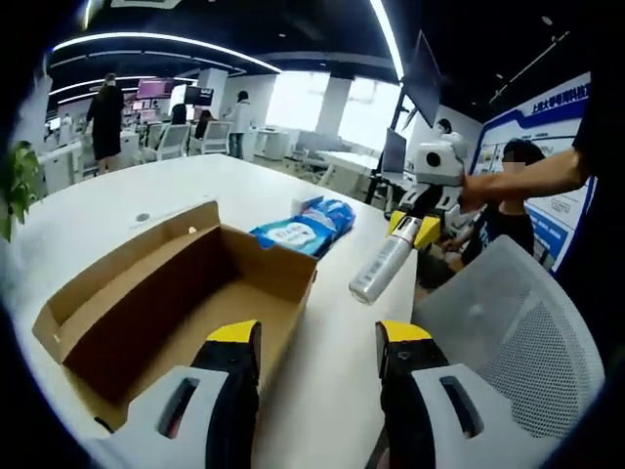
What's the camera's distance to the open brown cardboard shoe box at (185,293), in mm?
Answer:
219 millimeters from the camera.
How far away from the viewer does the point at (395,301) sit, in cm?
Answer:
I'd say 35 centimeters.
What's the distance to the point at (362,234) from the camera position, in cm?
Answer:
I'd say 57 centimeters.
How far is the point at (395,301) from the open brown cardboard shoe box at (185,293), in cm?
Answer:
It comes to 35 centimeters.
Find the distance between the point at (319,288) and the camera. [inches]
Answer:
The depth is 13 inches.
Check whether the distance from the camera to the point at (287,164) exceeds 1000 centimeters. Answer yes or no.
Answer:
No.
